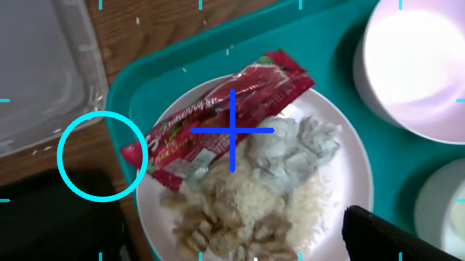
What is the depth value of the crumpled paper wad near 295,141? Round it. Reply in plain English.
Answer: I'd estimate 17 centimeters.
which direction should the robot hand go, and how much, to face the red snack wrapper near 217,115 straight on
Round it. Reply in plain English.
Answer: Translate 1 centimeter left and 1 centimeter up.
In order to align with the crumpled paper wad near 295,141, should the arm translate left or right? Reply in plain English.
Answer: Right, I think.
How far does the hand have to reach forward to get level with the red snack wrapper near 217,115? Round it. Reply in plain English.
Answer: Roughly 8 centimeters.
